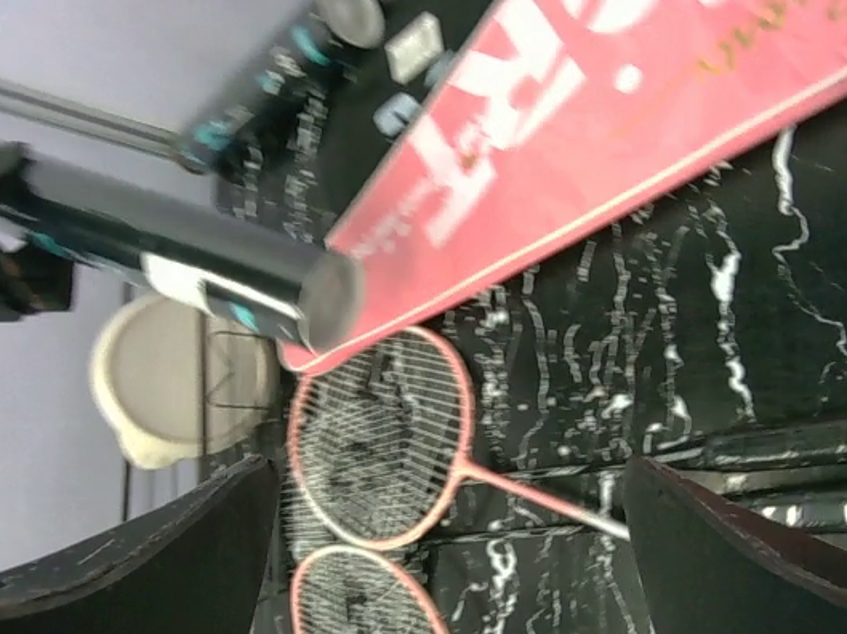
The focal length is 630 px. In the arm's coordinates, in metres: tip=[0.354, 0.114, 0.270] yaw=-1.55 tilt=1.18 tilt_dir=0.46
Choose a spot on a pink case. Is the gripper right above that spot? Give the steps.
Pink case: at (578, 108)
Going straight down, the gripper lands at: (808, 465)
Gap right in the picture ≈ -0.112 m
Gap up in the picture ≈ 0.233 m
Picture right, in the arm's axes = (cos(yaw), sin(yaw)) = (cos(-1.55), sin(-1.55)) = (0.021, -1.000)
Picture up, in the arm's axes = (-sin(yaw), cos(yaw)) = (1.000, 0.021)
Move = gap right * picture right + gap up * picture up = -0.112 * (0.021, -1.000) + 0.233 * (1.000, 0.021) = (0.231, 0.117) m
New position = tip + move = (0.354, 0.114) + (0.231, 0.117) = (0.585, 0.231) m
Length of the move = sqrt(0.231^2 + 0.117^2) = 0.259 m
Lined up (within 0.02 m)? 0.259 >= 0.02, so no
